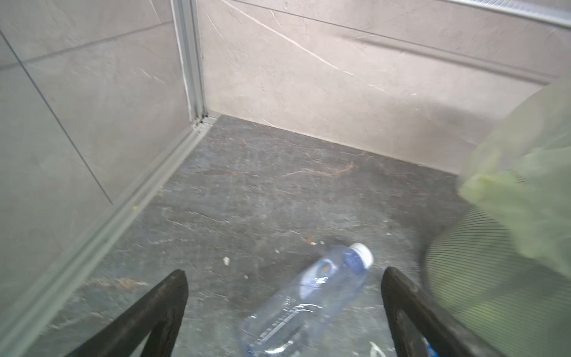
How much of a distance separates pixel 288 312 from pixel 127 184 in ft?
1.187

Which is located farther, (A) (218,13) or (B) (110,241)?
(A) (218,13)

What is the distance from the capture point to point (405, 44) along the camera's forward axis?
0.384 meters

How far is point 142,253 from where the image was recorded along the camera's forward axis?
0.868ft

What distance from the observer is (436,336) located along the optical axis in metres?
0.063

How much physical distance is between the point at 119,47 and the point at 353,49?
1.330 feet

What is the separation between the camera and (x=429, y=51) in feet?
1.259

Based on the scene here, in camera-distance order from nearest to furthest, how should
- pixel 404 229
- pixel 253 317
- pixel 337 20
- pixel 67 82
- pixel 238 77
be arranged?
pixel 253 317 < pixel 67 82 < pixel 404 229 < pixel 337 20 < pixel 238 77

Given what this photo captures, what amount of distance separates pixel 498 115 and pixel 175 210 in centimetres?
66.6

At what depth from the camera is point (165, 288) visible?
0.081 metres

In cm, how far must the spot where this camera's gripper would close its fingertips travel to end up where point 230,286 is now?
19.5

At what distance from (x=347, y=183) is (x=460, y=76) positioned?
30.0 cm

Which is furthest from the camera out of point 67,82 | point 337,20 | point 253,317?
point 337,20

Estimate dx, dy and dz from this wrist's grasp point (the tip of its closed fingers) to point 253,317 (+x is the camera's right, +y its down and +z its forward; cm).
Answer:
(-3.2, 9.1, 11.2)

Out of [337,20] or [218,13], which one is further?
[218,13]

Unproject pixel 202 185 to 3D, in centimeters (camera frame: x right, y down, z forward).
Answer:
(-14.8, 2.6, 35.5)

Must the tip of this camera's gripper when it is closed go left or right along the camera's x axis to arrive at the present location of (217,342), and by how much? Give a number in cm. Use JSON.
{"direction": "left", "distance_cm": 7.3}

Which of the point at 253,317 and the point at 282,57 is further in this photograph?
the point at 282,57

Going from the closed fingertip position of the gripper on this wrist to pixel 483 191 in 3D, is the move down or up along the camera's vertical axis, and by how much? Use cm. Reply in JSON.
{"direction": "up", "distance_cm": 3.1}

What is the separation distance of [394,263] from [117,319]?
0.343 m

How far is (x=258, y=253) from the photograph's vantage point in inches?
11.34

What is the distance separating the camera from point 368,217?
363 millimetres

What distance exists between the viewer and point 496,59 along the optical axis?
1.223 ft

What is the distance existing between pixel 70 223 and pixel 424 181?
2.142ft

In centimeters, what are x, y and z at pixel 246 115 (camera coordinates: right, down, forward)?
(-10.5, -13.5, 53.7)

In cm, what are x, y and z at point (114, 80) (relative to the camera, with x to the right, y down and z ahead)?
(-26.2, -12.8, 30.6)

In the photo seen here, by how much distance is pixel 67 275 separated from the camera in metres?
0.239
